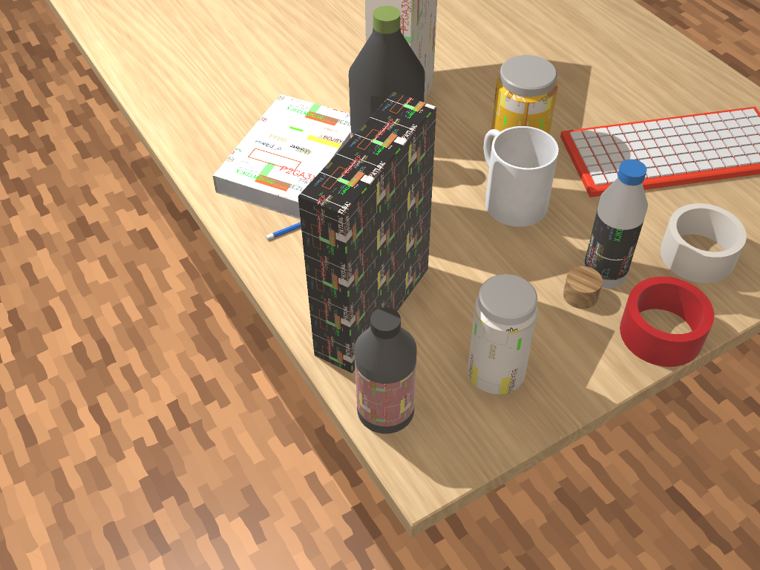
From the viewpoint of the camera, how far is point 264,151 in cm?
125.5

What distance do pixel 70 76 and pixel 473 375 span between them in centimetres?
198.3

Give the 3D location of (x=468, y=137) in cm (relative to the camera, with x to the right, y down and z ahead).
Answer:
(13.0, -21.5, 132.1)

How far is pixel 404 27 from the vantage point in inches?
44.80

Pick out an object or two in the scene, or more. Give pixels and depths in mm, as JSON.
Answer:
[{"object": "box", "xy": [368, 225], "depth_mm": 915}, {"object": "mug", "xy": [519, 185], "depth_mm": 1147}]

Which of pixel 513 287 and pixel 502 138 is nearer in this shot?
pixel 513 287

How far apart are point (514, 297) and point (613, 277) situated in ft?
0.77

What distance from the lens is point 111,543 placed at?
1.66 m

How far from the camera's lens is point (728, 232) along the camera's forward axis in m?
1.15

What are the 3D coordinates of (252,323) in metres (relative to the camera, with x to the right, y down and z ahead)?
(-0.281, 0.084, 1.995)

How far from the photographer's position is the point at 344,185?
87.7cm

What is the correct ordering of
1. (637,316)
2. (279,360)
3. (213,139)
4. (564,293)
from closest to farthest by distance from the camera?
(637,316) → (564,293) → (213,139) → (279,360)

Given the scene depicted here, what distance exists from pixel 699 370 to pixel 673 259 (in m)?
0.85

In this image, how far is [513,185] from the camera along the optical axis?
114.8 centimetres

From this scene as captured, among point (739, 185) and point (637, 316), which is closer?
point (637, 316)

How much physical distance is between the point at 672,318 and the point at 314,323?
0.44 metres

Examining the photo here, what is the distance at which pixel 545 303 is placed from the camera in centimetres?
111.4

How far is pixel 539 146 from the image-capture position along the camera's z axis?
1.19 meters
